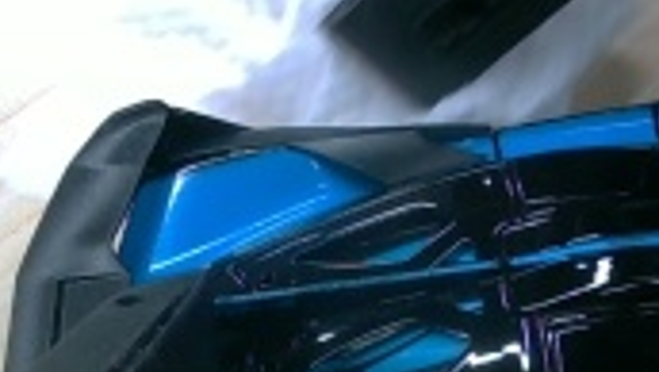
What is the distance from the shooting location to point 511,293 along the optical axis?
90 mm

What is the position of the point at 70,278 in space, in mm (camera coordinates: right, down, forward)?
(-29, 11, 100)

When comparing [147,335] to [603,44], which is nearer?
[147,335]

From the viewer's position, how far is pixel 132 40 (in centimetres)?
18.1

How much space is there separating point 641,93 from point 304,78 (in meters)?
0.065

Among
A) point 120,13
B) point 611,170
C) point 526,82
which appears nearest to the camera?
point 611,170

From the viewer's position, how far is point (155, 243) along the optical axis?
10.5cm

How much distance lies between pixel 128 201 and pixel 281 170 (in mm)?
19

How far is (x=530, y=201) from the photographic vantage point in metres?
0.100

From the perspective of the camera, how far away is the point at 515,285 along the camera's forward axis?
90 millimetres

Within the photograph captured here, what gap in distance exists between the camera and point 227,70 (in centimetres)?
17.2

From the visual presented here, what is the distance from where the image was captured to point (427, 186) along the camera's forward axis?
0.104 metres

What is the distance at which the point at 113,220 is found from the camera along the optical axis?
103mm

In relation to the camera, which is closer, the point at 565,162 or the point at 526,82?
the point at 565,162

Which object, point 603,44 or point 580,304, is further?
point 603,44

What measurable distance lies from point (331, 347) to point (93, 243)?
0.031 metres

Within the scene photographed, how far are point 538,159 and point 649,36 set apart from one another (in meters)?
0.075

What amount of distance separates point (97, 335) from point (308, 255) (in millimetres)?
28

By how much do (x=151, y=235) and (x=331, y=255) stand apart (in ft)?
0.074

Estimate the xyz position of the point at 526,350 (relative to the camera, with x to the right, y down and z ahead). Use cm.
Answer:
(2.1, 1.8, 8.7)

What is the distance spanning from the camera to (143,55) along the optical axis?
7.01 inches

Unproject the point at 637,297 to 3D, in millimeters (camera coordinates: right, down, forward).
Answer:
(37, 13, 96)

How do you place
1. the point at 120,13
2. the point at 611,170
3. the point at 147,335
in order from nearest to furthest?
the point at 147,335
the point at 611,170
the point at 120,13
